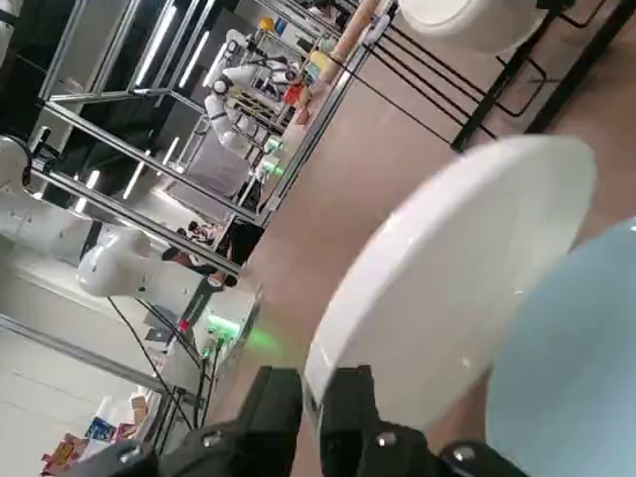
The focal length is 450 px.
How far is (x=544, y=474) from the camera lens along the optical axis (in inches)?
7.31

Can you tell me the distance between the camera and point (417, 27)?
0.336m

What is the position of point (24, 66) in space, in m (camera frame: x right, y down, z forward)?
(-2.550, -1.499, 4.043)

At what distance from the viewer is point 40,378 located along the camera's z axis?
484.6 centimetres

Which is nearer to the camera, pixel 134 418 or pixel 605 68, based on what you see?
pixel 605 68

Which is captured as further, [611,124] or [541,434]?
[611,124]

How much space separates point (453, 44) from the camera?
34.0 cm

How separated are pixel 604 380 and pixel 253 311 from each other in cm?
96.6

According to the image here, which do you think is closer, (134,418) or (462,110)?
(462,110)

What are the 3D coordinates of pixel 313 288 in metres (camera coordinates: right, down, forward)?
(-0.007, 0.083, 0.749)

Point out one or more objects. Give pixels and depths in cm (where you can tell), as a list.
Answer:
- white plate [454, 281]
- blue plate [615, 372]: 18.0 cm

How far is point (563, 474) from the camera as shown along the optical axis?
0.582 feet

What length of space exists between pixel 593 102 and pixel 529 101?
7.8 centimetres

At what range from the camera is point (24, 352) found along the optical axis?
4.905 metres

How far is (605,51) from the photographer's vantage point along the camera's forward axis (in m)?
0.338

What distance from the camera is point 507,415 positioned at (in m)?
0.217

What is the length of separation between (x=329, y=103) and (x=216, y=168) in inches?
142.40

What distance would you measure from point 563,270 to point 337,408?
6.65 inches
